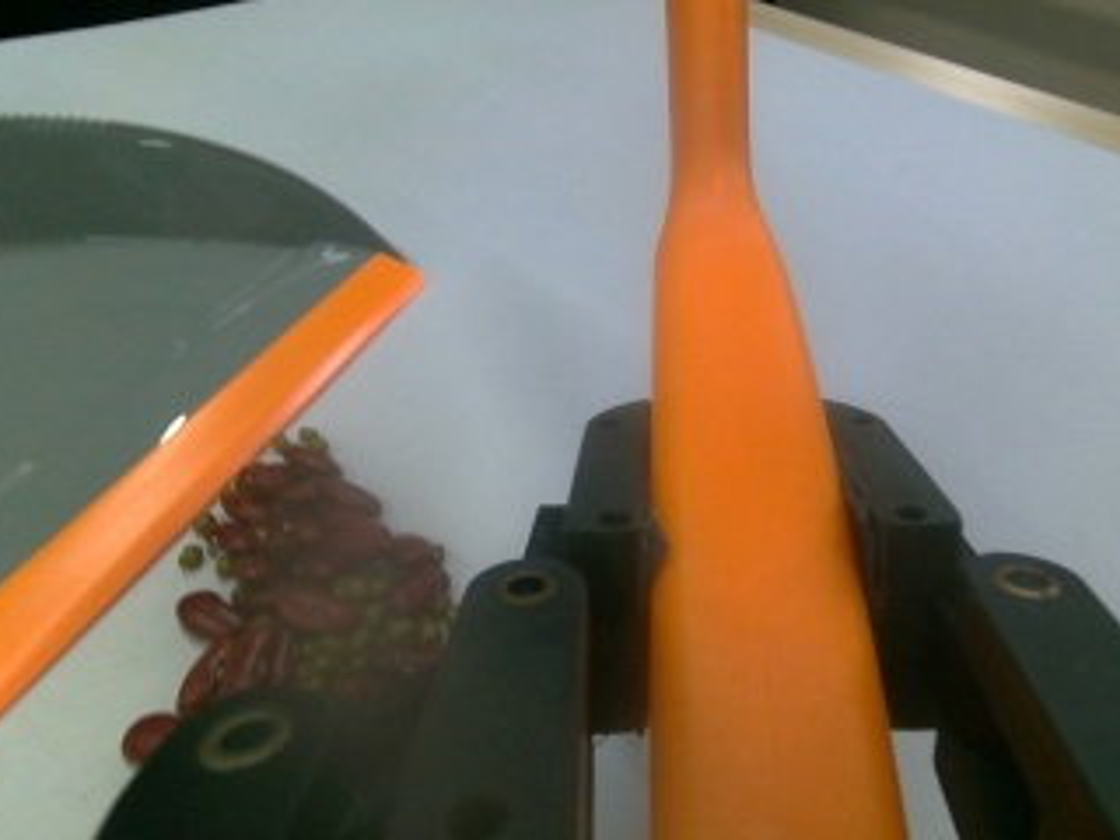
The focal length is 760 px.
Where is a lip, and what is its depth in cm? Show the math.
Location: (166, 509)
Opposite edges: (117, 481), (174, 538)
Size in pixels = sqrt((174 - 117)^2 + (538 - 481)^2) = 81 px
Physical size: about 1.7 cm
Depth = focal length * physical size / size in pixels = 760 * 1.7 / 81 = 16.0 cm
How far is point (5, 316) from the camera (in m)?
0.215
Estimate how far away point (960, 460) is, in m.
0.187
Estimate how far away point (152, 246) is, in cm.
24.4
